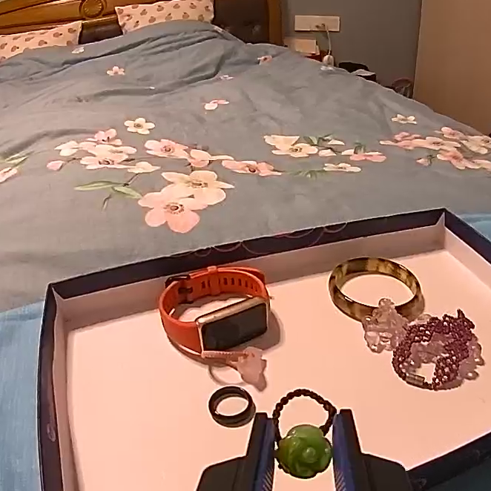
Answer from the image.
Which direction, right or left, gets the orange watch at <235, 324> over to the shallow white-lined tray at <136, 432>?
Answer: Left
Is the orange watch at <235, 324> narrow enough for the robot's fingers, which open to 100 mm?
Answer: Yes
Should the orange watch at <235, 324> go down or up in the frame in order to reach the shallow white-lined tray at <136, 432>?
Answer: Down
